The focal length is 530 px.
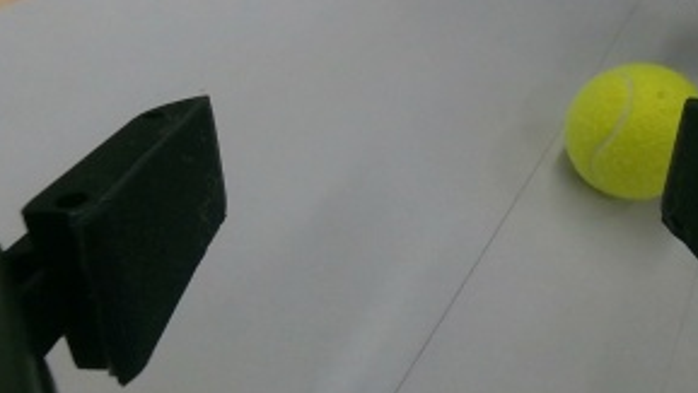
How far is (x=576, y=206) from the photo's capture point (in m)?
0.257

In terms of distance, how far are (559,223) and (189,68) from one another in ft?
0.701

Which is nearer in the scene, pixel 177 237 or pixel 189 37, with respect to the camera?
pixel 177 237

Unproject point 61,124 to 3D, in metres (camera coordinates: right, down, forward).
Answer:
(-0.138, -0.036, 0.270)

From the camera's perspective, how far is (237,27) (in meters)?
0.318

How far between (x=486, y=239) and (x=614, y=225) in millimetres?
69

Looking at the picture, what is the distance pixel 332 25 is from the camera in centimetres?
32.5

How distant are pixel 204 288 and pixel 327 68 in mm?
143

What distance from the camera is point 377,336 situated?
0.216 meters

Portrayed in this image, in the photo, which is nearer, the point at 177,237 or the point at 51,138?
the point at 177,237

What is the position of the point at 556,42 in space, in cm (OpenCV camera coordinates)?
(13.9, -10.3, 33.1)

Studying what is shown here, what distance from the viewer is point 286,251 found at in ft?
0.773

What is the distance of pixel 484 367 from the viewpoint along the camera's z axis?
0.210 m

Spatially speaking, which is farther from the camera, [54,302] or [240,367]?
[240,367]

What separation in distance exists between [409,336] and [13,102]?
0.225m

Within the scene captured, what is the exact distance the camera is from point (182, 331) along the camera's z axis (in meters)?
0.215

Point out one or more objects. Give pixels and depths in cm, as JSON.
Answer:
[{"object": "yellow felt tennis ball", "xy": [624, 126], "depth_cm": 21.8}]

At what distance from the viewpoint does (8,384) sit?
0.165 feet
